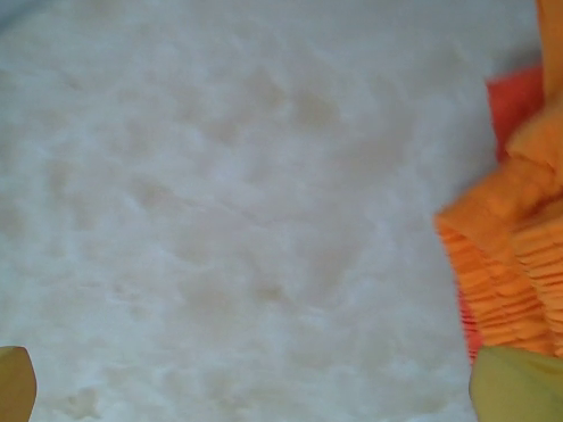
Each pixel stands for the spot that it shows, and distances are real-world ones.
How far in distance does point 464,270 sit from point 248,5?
261 mm

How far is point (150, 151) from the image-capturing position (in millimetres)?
382

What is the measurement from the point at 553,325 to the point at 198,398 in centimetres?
24.5

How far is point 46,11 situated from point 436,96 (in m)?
0.441

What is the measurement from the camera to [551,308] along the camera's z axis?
184 mm

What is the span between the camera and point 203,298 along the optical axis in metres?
0.342

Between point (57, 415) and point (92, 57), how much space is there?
1.135 feet

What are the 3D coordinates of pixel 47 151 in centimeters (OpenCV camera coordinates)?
(-24.6, -6.2, 45.0)

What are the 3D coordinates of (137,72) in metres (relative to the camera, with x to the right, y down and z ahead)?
(-0.133, -0.128, 0.401)

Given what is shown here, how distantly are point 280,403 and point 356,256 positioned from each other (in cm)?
11.3

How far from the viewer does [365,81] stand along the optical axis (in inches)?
11.83

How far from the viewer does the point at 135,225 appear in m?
0.382

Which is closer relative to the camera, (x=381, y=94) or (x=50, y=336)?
(x=381, y=94)

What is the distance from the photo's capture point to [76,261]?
0.411 metres

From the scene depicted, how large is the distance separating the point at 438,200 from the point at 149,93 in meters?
0.261

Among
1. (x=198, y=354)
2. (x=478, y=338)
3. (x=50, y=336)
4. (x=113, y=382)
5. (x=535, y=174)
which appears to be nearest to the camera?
(x=535, y=174)

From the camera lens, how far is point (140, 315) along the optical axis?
368mm

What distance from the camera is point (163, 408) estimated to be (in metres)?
0.348

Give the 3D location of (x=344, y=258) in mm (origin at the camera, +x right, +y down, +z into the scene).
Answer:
(40, 31, 295)

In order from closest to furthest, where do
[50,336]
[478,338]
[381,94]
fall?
1. [478,338]
2. [381,94]
3. [50,336]

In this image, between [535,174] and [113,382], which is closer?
[535,174]

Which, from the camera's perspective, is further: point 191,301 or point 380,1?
point 191,301

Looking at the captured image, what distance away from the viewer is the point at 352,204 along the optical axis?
0.296 meters
